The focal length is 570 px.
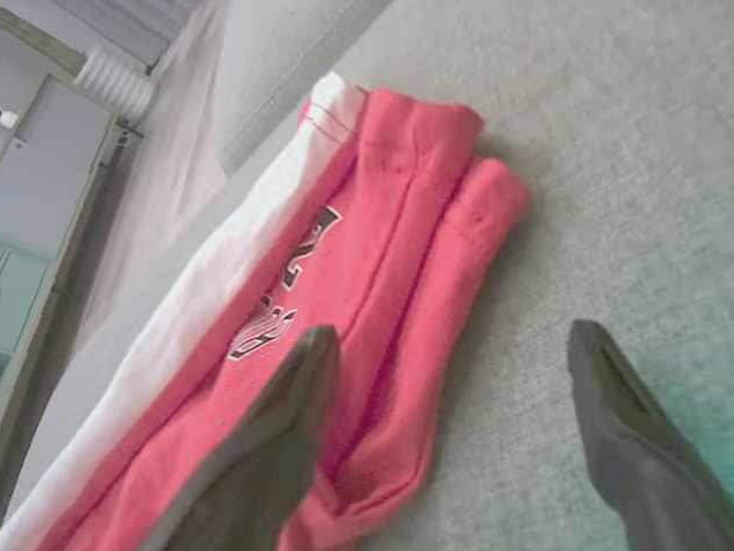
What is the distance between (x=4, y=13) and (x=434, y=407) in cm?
381.4

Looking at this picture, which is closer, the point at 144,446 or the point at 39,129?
the point at 144,446

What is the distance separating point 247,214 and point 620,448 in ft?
0.514

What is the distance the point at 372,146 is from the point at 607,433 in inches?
3.79

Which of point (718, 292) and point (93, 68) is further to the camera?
point (93, 68)

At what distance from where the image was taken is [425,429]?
12.5 cm

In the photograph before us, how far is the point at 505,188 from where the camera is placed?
0.126 m

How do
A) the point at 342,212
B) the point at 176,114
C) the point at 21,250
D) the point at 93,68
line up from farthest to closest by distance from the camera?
the point at 93,68
the point at 176,114
the point at 21,250
the point at 342,212

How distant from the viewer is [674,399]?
90 millimetres

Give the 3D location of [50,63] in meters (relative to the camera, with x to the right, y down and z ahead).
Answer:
(-1.706, -1.147, 3.340)

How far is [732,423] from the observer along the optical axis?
0.081m

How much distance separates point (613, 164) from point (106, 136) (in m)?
3.214

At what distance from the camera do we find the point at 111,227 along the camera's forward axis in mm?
2747

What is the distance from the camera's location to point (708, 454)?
8.2 centimetres

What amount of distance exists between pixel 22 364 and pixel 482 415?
2.418 meters

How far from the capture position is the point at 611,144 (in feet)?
0.397

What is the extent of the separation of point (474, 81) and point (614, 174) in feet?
0.242

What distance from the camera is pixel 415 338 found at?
0.129m

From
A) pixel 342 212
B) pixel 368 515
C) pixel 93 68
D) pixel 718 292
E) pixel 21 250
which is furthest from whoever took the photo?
pixel 93 68

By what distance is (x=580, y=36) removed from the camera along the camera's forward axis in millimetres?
145

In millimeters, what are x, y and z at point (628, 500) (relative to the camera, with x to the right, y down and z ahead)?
(36, 31, 73)

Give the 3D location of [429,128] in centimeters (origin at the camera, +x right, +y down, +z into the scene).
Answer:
(1.5, -3.5, 13.7)
